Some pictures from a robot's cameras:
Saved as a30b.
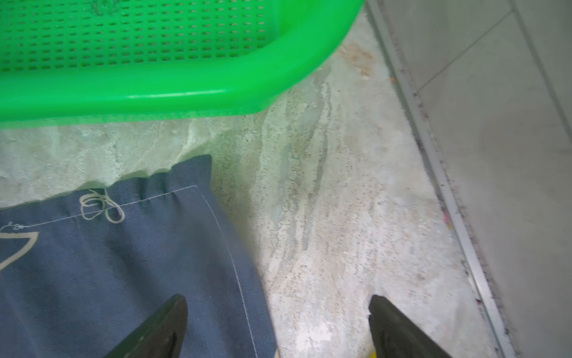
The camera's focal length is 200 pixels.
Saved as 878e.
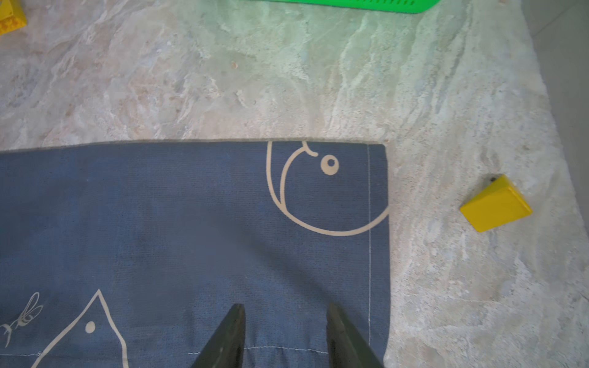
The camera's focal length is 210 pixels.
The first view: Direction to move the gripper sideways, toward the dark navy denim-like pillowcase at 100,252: left.
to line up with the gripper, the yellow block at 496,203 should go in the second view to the left.
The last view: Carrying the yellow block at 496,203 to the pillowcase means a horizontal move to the left in the frame.
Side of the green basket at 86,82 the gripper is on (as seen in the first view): right
